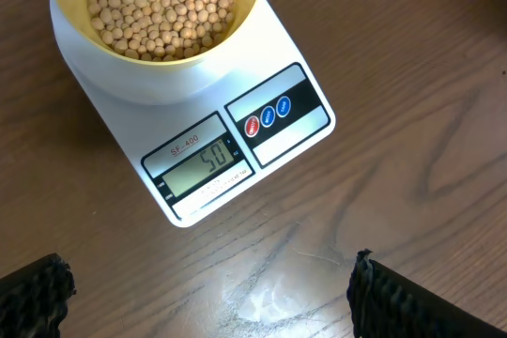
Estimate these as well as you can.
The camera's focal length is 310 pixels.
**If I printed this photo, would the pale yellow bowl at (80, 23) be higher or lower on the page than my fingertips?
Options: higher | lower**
higher

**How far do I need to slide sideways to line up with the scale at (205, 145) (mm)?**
left: 5 millimetres

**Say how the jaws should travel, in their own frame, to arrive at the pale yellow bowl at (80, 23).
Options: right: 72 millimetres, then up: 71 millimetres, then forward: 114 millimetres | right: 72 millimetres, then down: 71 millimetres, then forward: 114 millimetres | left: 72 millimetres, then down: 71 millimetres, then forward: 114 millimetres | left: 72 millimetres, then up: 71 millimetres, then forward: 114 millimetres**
left: 72 millimetres, then up: 71 millimetres, then forward: 114 millimetres

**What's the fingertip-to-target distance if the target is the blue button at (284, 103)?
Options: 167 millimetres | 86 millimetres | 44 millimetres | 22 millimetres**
167 millimetres

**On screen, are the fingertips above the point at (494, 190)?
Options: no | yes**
no

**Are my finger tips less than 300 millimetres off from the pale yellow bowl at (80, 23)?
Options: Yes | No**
Yes

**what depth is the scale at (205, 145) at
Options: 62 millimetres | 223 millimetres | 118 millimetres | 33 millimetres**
223 millimetres

